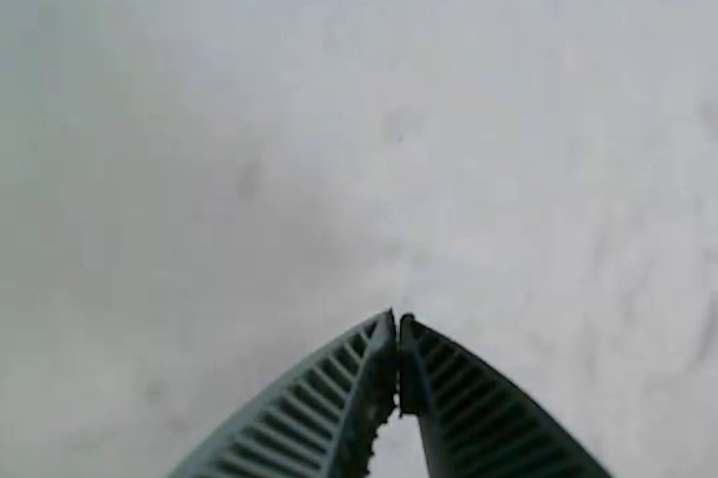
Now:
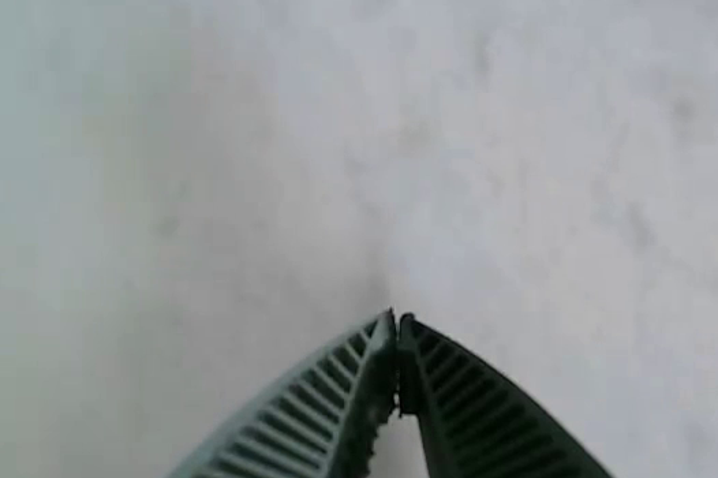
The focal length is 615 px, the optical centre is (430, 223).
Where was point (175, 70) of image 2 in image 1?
out of view
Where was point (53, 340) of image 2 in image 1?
out of view
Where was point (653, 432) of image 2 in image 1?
out of view
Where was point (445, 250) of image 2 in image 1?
out of view
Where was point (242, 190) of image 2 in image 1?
out of view
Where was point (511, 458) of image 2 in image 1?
on the gripper
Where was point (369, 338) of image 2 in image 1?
on the gripper
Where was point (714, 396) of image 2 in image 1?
out of view
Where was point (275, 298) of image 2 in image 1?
out of view
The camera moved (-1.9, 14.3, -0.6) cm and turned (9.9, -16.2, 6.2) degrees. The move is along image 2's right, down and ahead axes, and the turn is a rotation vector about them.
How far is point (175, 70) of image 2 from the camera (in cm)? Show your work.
Match in image 1: out of view, so can't triangulate
Estimated depth ≈ 17.5 cm
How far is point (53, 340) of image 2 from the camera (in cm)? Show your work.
Match in image 1: out of view, so can't triangulate
Estimated depth ≈ 17.2 cm
